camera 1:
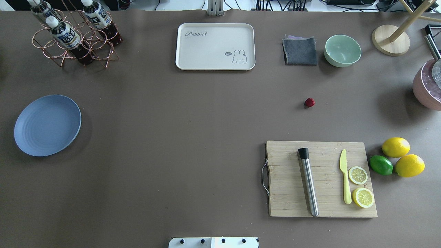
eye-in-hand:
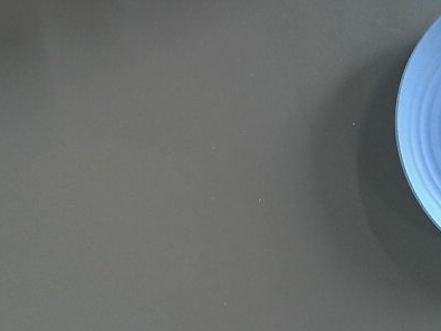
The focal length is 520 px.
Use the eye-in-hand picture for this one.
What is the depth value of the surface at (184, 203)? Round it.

40 cm.

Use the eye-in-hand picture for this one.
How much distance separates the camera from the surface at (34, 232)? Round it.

40 cm.

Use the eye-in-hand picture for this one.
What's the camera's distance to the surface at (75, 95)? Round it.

41 cm.

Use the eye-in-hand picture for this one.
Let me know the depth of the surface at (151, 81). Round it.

41 cm.

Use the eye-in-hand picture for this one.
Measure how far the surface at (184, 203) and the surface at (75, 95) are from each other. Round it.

12 cm.

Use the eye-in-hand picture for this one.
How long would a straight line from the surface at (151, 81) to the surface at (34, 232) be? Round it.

15 cm.

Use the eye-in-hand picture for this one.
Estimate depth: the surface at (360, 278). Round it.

41 cm.

